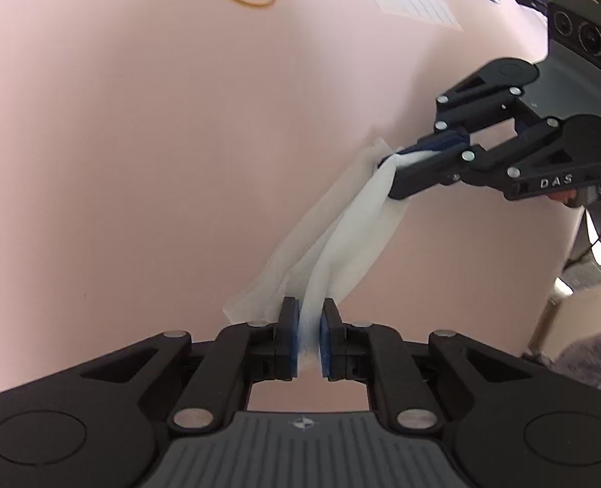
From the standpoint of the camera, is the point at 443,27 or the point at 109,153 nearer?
the point at 109,153

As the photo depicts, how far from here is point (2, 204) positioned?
0.12 m

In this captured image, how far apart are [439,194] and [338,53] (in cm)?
11.3

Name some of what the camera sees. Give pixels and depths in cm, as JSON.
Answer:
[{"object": "pink table", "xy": [99, 139], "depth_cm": 15.0}, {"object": "white shopping bag", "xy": [344, 236], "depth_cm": 17.6}]

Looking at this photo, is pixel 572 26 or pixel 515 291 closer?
pixel 572 26

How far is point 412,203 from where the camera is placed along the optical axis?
0.22 m

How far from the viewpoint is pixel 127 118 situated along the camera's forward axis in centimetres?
15.8

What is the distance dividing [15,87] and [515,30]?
0.54m

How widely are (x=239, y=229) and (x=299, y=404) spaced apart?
83mm

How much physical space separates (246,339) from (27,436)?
63mm

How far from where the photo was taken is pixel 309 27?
0.22 metres

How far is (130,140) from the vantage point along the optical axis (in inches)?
6.18

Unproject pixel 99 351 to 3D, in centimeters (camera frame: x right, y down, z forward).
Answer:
(-7.8, 4.3, 13.1)

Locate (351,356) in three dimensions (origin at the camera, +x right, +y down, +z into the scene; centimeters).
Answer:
(1.5, 3.2, 10.6)

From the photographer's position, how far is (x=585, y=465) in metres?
0.04

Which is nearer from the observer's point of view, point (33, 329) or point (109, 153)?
point (33, 329)

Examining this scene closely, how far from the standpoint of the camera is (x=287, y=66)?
20.6 cm

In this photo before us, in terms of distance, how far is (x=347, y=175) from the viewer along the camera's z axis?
0.661 ft
